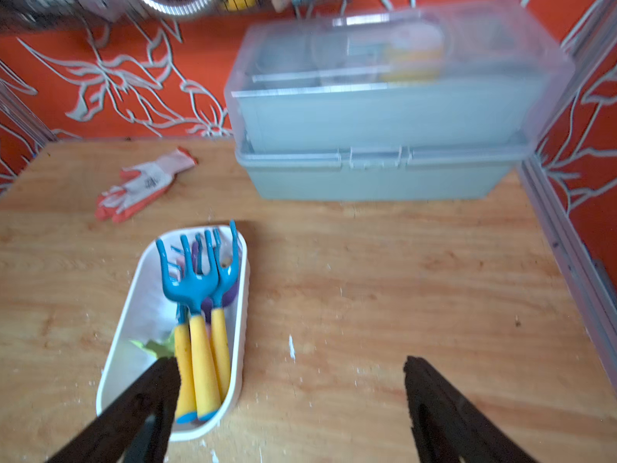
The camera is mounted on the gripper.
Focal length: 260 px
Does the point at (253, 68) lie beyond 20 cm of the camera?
yes
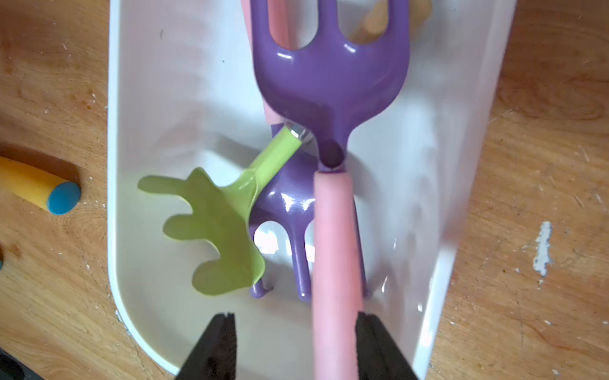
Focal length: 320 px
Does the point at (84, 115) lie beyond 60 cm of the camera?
no
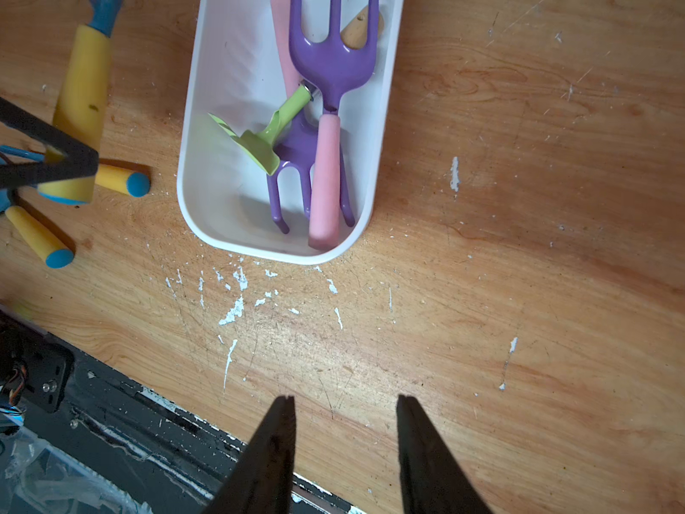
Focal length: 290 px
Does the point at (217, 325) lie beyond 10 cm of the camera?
yes
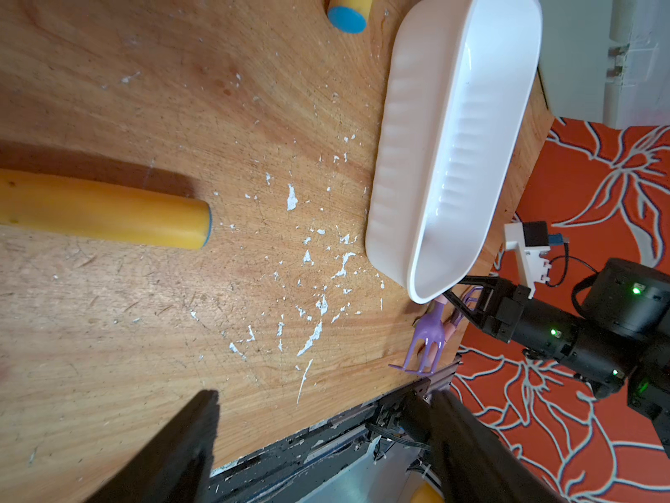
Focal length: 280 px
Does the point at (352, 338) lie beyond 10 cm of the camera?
yes
